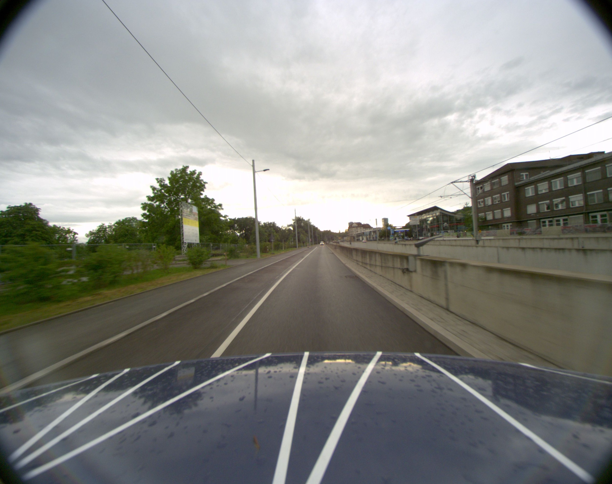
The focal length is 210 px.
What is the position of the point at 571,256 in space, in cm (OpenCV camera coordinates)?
(1231, 56, 999)

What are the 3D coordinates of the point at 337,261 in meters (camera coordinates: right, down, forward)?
(2.45, 1.40, 17.16)

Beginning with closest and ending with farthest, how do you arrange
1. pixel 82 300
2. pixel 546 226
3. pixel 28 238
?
pixel 82 300, pixel 546 226, pixel 28 238

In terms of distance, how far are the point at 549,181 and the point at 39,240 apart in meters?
105

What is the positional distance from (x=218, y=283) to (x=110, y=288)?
4176 millimetres

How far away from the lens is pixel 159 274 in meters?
12.3

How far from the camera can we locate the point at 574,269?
9.91 meters

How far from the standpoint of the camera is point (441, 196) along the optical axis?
72.4ft

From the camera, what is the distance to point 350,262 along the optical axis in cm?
1470

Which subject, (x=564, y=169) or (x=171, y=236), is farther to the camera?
(x=564, y=169)

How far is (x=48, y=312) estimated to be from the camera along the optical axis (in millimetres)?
5814

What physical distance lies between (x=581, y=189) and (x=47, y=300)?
64230 millimetres

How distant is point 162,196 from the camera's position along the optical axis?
3753cm

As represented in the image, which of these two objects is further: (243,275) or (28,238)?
(28,238)

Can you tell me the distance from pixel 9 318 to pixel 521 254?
828 inches

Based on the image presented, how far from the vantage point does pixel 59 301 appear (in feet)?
20.4

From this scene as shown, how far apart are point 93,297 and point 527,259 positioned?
2020 centimetres

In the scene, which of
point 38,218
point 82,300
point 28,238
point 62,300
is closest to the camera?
point 62,300

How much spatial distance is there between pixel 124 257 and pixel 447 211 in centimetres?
9164

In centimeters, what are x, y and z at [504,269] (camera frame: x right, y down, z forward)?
(1252, 161, 1366)

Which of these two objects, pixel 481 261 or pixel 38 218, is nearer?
pixel 481 261

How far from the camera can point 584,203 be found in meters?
37.1

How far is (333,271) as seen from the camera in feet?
39.2
